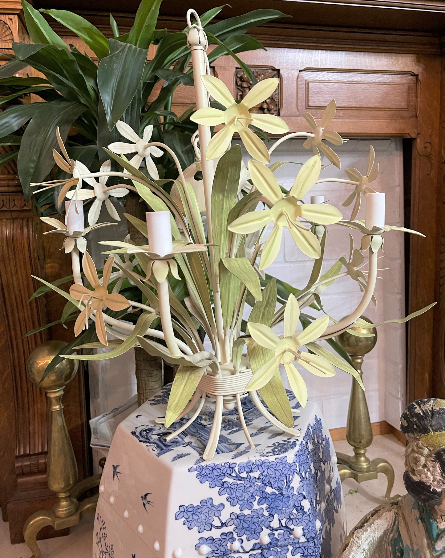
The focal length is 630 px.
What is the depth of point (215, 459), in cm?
90.2
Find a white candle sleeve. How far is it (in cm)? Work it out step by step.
Location: (159, 232)
Endpoints: (156, 211), (162, 255)
Size in pixels = sqrt((162 - 156)^2 + (255 - 211)^2) = 44 px
Real size: about 5.4 cm
Distance from the camera = focal length * real size / size in pixels = 630 * 5.4 / 44 = 77.3 cm
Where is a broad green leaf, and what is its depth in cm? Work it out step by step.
Location: (265, 355)
Endpoints: (266, 285), (283, 423)
Size in pixels = sqrt((283 - 266)^2 + (423 - 285)^2) = 139 px
Real size: about 19.1 cm
Distance from the camera = focal length * real size / size in pixels = 630 * 19.1 / 139 = 86.6 cm
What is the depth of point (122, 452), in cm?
97.8
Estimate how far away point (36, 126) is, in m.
1.067
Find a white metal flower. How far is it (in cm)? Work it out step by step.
Location: (290, 351)
Endpoints: (295, 297), (301, 404)
Size in pixels = sqrt((301 - 295)^2 + (404 - 297)^2) = 107 px
Real size: about 13.4 cm
Distance from the camera = focal length * real size / size in pixels = 630 * 13.4 / 107 = 78.9 cm
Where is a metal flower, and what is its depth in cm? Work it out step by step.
Location: (286, 211)
Endpoints: (262, 269), (315, 155)
Size in pixels = sqrt((315 - 262)^2 + (269 - 155)^2) = 126 px
Real size: about 14.4 cm
Distance from the camera = focal length * real size / size in pixels = 630 * 14.4 / 126 = 72.0 cm
